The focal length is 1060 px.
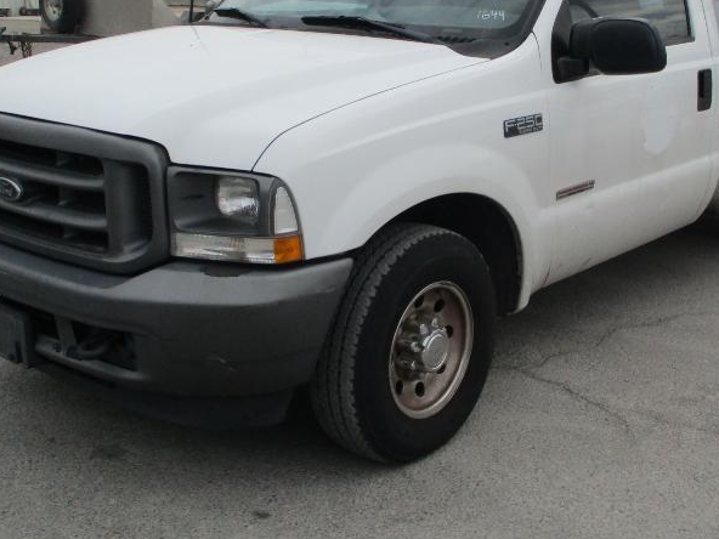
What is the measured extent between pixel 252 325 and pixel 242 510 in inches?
28.2

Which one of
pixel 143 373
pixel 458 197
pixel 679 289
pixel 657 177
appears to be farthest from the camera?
pixel 679 289

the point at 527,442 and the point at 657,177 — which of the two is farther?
the point at 657,177

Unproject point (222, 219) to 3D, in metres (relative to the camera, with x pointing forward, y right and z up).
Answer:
(3.10, -0.40, 0.15)

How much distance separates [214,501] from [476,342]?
106cm

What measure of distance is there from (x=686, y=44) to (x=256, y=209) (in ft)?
8.39

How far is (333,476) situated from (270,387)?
1.88 ft

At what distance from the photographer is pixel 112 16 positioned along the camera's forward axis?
7831 mm

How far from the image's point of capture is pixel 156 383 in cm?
315

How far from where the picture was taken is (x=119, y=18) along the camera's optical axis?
790 centimetres

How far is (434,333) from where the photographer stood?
11.9 ft

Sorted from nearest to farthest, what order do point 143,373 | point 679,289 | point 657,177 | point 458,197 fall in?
point 143,373, point 458,197, point 657,177, point 679,289

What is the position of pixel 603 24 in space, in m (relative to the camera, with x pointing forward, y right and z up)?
(3.75, 0.88, 0.89)

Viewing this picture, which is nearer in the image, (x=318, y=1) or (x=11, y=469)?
(x=11, y=469)

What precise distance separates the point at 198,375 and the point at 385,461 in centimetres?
80

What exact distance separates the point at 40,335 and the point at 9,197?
0.47m

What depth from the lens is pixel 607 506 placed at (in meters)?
3.40

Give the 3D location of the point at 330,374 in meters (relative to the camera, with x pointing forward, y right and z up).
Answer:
(3.36, -0.09, -0.33)

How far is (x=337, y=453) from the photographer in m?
3.77

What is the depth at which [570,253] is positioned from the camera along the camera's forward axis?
421cm

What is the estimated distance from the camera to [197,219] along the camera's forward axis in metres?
3.10

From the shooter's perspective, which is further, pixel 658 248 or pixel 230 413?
pixel 658 248

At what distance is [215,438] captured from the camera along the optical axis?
12.8 feet
